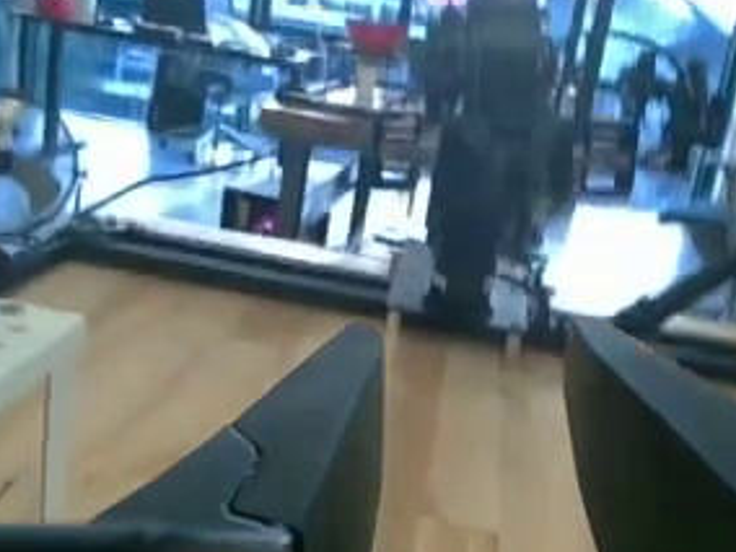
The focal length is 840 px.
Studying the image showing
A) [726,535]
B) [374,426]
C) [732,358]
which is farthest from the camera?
[732,358]

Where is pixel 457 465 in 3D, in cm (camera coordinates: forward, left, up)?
(54.9, -5.8, -12.1)

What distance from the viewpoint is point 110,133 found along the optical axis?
164.19 inches

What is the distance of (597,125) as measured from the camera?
58.8cm

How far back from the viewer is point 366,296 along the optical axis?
79.0 cm

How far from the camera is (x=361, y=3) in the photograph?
12.539ft

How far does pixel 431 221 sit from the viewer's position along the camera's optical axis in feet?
2.503

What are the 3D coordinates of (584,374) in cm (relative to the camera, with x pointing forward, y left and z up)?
(9.8, -2.5, -1.1)

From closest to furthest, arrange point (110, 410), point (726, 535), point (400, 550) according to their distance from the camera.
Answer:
point (726, 535)
point (400, 550)
point (110, 410)

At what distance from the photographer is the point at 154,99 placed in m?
4.117

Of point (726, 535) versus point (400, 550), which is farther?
point (400, 550)

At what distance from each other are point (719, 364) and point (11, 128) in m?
3.472

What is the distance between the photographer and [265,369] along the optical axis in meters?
0.648

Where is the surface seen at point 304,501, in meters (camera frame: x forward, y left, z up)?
(0.062, 0.004, -0.016)

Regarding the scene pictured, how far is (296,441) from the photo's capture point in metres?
0.072

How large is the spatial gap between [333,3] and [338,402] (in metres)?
3.989

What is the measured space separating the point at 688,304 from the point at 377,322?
28.4 cm

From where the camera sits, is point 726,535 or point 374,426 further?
point 374,426

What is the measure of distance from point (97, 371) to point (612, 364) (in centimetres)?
56.1

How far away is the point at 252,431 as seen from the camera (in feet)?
0.242

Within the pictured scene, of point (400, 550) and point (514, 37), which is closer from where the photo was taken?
point (400, 550)

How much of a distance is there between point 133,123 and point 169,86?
26.4cm

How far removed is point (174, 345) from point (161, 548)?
0.648 m
